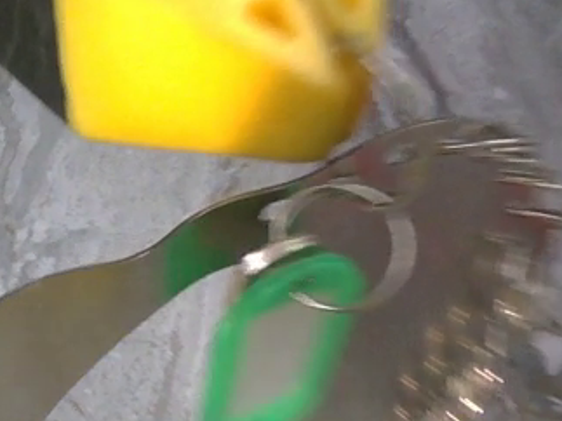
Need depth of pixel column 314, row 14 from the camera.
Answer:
83 mm or so.
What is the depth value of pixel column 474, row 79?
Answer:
It's 425 mm away.
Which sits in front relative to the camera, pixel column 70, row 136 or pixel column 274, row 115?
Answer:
Pixel column 274, row 115 is closest.
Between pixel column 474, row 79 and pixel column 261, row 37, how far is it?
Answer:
Estimated: 372 mm.
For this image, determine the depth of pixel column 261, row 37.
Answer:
Depth: 80 mm.
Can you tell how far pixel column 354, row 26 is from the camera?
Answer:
Approximately 86 mm.
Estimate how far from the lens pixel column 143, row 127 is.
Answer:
About 92 mm from the camera.
